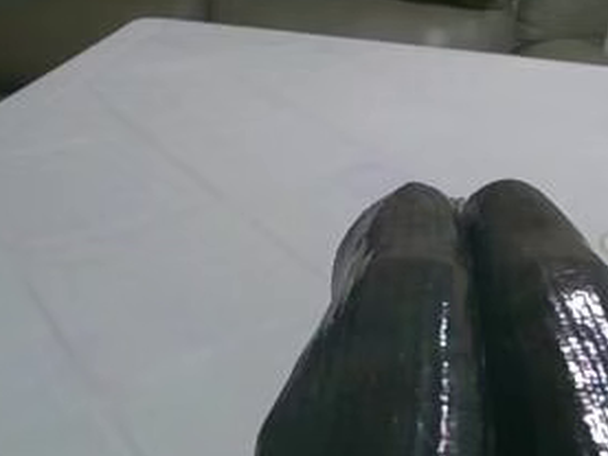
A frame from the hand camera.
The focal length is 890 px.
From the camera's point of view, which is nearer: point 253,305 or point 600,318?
Point 600,318

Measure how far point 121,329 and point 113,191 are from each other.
0.128 m

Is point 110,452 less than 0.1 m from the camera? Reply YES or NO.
NO

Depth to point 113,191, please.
0.448 m

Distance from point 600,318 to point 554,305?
0.004 m

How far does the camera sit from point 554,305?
0.069 m

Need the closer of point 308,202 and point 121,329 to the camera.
Point 121,329

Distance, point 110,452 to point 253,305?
0.097 m

